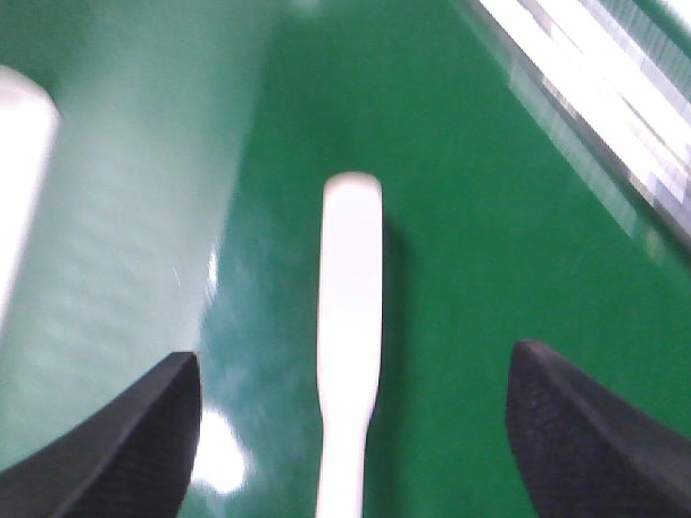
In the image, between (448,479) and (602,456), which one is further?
(448,479)

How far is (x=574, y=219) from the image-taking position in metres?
0.409

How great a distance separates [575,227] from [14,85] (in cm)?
44.0

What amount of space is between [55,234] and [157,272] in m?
0.082

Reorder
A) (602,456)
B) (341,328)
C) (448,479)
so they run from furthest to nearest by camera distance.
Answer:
(448,479)
(341,328)
(602,456)

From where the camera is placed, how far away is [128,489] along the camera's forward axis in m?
0.086

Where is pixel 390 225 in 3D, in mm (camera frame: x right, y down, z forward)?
(33, -25, 411)

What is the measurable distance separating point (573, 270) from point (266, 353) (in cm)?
22.1

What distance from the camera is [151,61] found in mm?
462

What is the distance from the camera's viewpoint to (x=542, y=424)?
0.102 metres

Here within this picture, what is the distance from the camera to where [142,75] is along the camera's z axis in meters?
0.458

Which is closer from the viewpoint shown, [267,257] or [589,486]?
[589,486]

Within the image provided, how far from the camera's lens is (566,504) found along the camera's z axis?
95mm

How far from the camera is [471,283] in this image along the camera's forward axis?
1.293 ft

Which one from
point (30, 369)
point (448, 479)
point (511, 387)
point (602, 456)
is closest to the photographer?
point (602, 456)

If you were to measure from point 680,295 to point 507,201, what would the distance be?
13.2 cm

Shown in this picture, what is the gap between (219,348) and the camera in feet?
1.256

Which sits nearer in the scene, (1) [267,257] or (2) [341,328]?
(2) [341,328]

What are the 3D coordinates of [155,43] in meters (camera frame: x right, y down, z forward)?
(-0.158, -0.180, 0.468)

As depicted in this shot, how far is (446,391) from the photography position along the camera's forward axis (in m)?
0.370

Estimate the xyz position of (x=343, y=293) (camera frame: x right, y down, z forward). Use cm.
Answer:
(-0.1, 2.0, 33.2)

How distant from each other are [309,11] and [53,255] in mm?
282

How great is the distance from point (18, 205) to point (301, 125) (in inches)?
8.56
